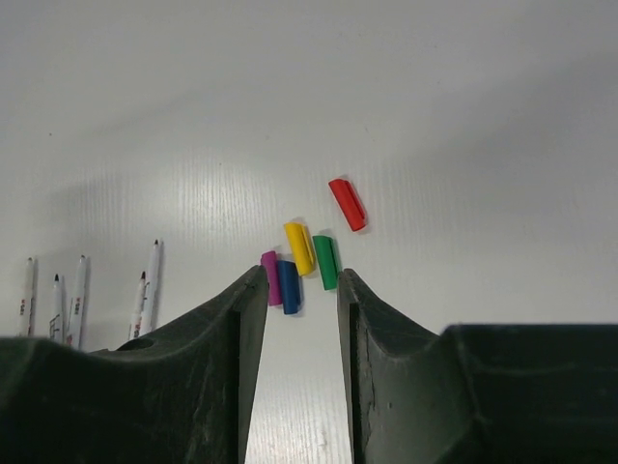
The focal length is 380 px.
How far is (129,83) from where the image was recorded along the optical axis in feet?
1.198

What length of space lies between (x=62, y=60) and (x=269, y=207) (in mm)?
293

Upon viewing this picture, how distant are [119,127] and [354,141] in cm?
23.2

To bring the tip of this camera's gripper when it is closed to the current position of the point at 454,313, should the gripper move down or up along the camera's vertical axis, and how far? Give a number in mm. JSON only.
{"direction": "down", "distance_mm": 41}

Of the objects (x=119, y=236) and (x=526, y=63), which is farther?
(x=119, y=236)

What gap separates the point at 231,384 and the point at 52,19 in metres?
0.486

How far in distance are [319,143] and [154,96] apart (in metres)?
0.172

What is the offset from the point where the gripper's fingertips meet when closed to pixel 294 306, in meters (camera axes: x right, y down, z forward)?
(-0.014, 0.042, 0.137)

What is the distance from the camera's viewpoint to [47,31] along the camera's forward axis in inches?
15.97

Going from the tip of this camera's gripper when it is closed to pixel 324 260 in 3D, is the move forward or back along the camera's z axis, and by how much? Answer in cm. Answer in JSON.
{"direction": "forward", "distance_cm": 13.2}

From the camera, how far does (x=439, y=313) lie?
263mm

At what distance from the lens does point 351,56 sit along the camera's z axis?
11.95 inches

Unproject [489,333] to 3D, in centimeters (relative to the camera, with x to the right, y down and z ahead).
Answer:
(1.6, 0.9, 3.4)

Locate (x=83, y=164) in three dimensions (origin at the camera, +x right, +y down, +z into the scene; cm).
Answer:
(-22.9, -6.3, 36.9)

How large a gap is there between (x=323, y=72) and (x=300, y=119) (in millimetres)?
42

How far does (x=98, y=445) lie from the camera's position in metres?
0.044

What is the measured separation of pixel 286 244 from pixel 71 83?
0.293m

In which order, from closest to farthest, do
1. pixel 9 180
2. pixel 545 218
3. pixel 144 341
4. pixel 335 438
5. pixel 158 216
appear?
pixel 144 341 → pixel 545 218 → pixel 335 438 → pixel 158 216 → pixel 9 180

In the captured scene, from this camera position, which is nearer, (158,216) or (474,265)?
(474,265)

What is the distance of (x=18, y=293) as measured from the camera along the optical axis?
14.71 inches

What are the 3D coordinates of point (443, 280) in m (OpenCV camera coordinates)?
(0.089, 0.036, 0.265)

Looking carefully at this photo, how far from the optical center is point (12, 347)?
0.107 feet

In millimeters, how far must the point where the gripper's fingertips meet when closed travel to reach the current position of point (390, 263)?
139

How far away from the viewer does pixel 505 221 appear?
258mm

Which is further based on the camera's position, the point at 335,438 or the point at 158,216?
the point at 158,216

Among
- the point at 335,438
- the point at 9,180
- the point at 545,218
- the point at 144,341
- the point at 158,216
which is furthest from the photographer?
the point at 9,180

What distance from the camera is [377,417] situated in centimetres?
6.6
